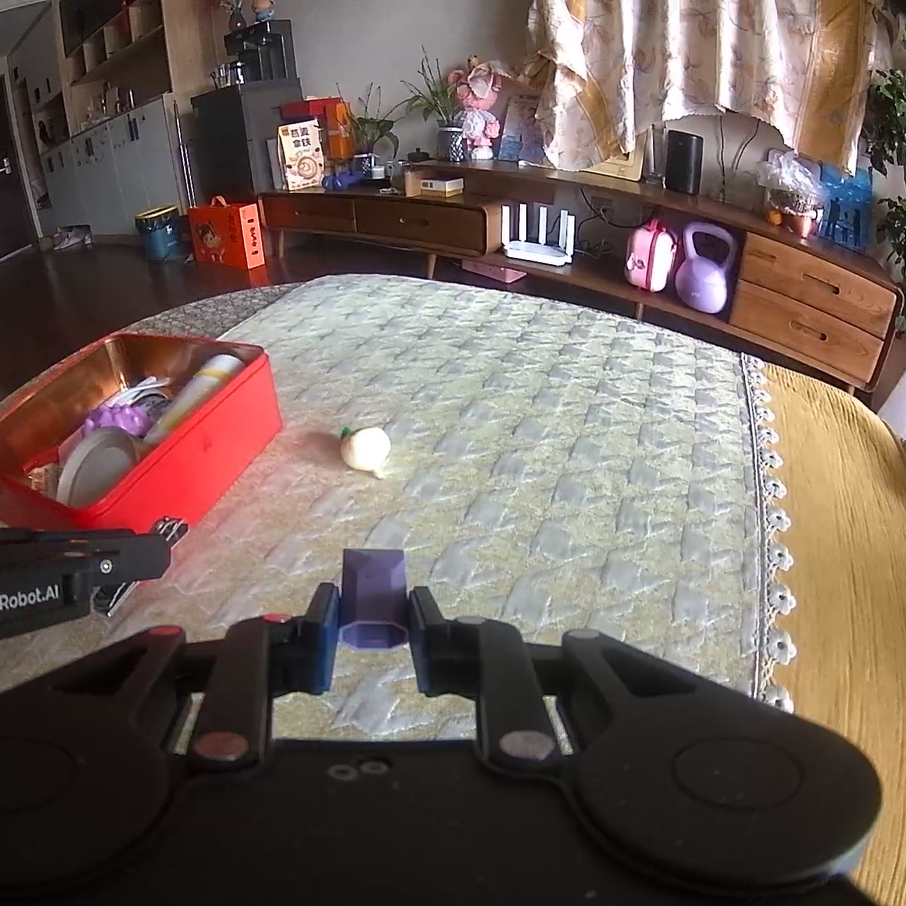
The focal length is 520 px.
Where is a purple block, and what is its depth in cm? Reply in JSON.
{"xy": [373, 583], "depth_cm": 14.0}
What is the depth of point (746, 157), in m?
1.118
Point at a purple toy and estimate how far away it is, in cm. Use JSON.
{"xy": [109, 413], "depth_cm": 31.9}
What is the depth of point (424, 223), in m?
1.723
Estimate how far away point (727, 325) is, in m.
1.213
